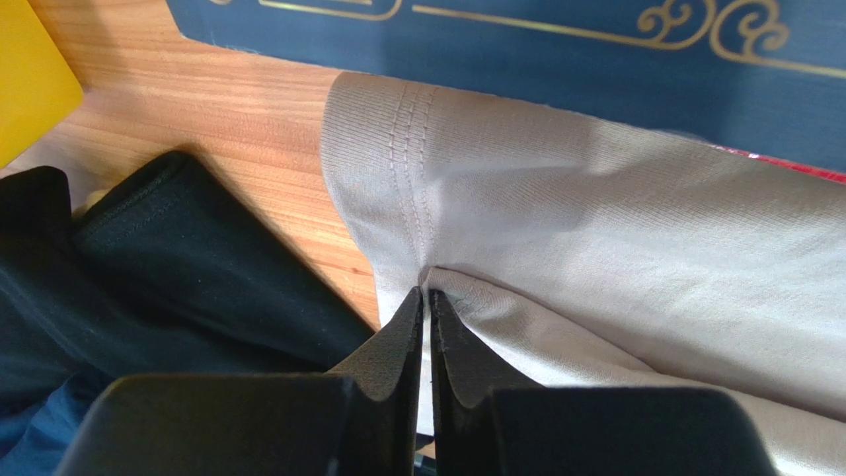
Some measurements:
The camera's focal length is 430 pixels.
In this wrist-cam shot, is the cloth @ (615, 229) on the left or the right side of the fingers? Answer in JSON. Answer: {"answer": "right"}
